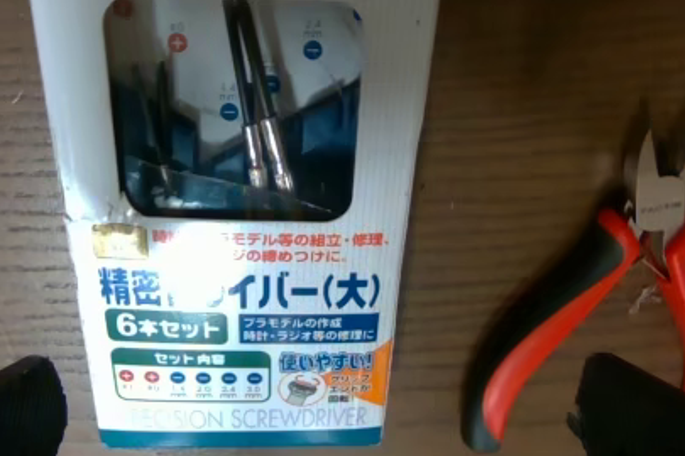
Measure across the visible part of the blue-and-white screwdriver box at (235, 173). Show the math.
Physical span ≈ 7.3 cm
Opposite edges: (60, 173), (411, 173)
Apparent span = 411 - 60 = 351 px
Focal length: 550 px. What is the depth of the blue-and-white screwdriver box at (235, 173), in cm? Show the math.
Depth = focal length × physical span / apparent span = 550 × 7.3 / 351 = 11.4 cm
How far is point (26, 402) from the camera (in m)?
0.085
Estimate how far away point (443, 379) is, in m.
0.167
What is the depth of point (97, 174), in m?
0.113
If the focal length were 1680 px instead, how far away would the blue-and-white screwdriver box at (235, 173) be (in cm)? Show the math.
Depth = focal length × physical span / apparent span = 1680 × 7.3 / 351 = 34.9 cm
